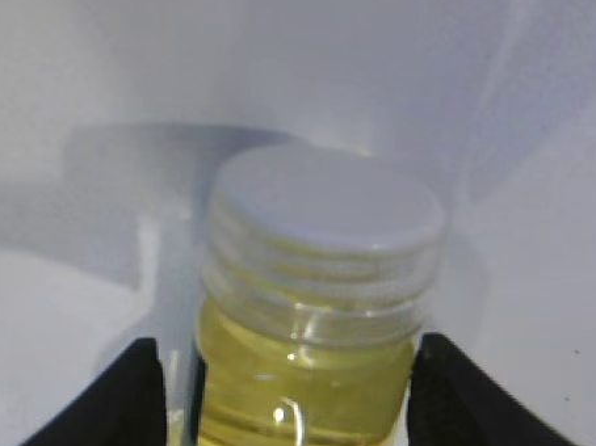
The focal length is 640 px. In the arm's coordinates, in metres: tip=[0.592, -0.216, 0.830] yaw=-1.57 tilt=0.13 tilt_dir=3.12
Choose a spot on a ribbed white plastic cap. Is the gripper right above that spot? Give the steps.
Ribbed white plastic cap: at (323, 238)
Spot straight below the gripper: (283, 354)
Error right in the image ≈ 0.009 m
Error up in the image ≈ 0.008 m
Image right, in the arm's axes = (cos(yaw), sin(yaw)) = (cos(-1.57), sin(-1.57)) = (0.001, -1.000)
Image up, in the arm's axes = (-sin(yaw), cos(yaw)) = (1.000, 0.001)
Move = error right * image right + error up * image up = 0.009 * (0.001, -1.000) + 0.008 * (1.000, 0.001) = (0.008, -0.009) m
New position = tip + move = (0.592, -0.216) + (0.008, -0.009) = (0.600, -0.225) m
Distance to move = sqrt(0.008^2 + (-0.009)^2) = 0.012 m
Lined up (within 0.02 m)? 0.012 < 0.02, so yes
